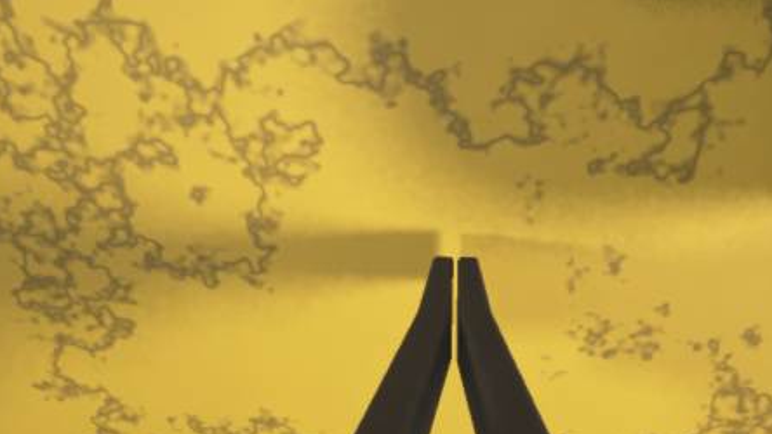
**Question:** Distance the end effector must still advance to come level with the spot at pixel (42, 32)?
**Answer:** About 1.1cm

**Question:** how far do I still have to push forward to be even with the spot at pixel (106, 155)
**Answer:** About 1.1cm

**Question:** Looking at this frame, how far are the fingertips from the spot at pixel (739, 375)?
**Answer:** About 7.6cm

**Question:** Looking at the wrist feed, should the fingers be moved up or down to point at the spot at pixel (42, 32)?
**Answer:** Up

